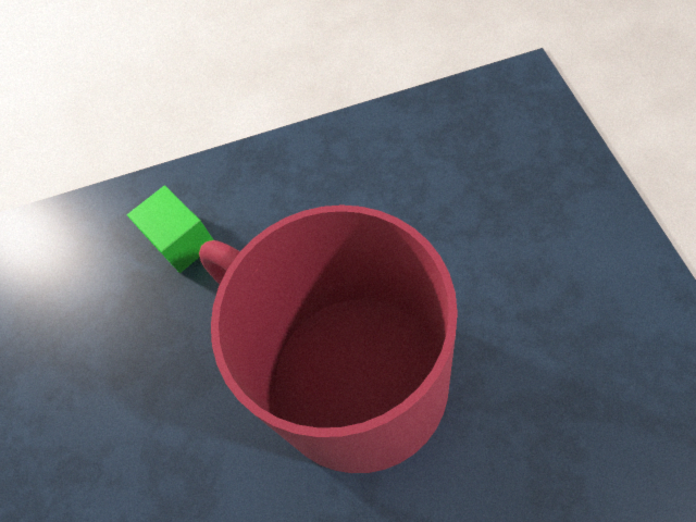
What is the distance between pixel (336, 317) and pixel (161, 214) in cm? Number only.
11.6
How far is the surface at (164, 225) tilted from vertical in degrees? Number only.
90
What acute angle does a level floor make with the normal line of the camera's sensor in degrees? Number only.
61
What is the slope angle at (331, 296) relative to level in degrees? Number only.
90
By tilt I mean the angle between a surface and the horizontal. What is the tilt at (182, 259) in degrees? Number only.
90
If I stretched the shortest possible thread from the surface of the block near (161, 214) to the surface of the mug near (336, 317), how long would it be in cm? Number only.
4.4
